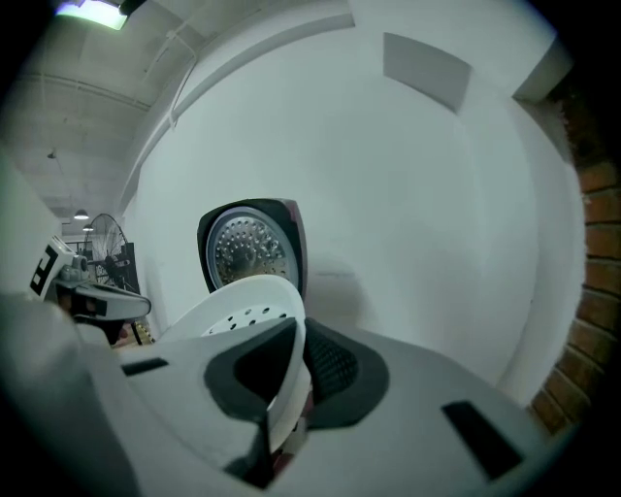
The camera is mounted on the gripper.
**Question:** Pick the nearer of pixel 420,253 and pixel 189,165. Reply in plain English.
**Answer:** Between pixel 420,253 and pixel 189,165, the one that comes first in depth is pixel 420,253.

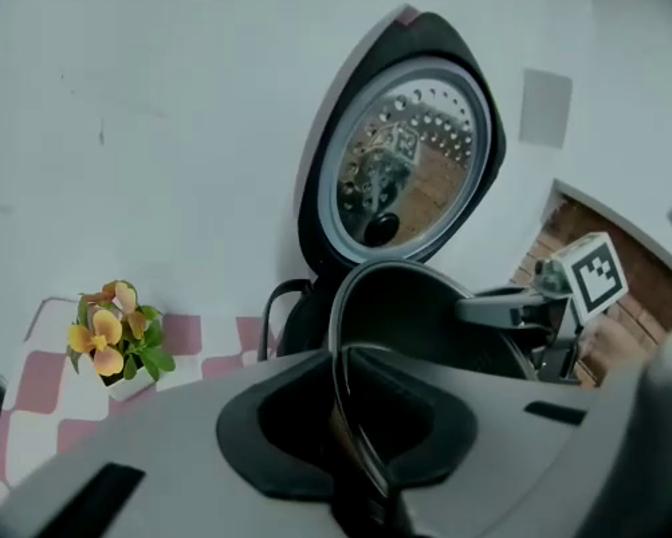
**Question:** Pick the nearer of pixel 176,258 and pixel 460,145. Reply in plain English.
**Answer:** Between pixel 176,258 and pixel 460,145, the one that comes first in depth is pixel 460,145.

